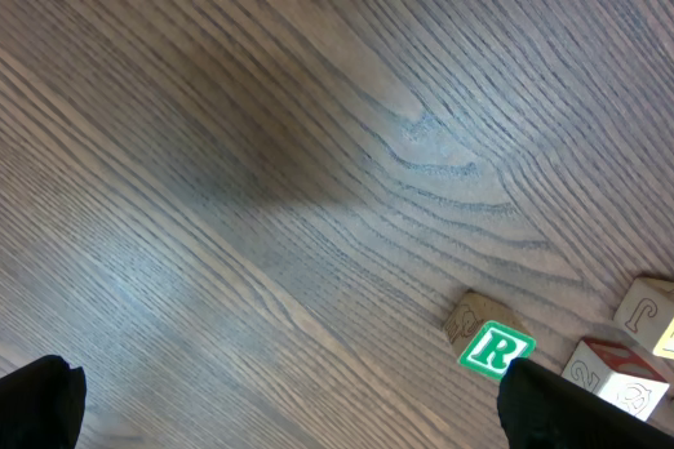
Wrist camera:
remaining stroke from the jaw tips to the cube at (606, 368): 9.7cm
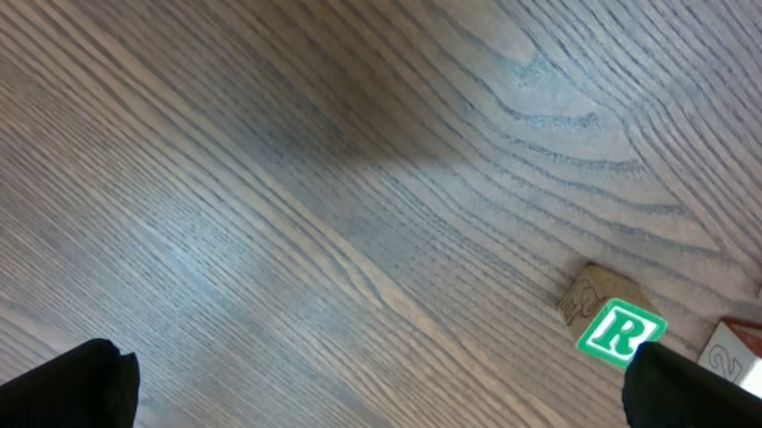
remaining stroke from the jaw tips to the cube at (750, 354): 9.7cm
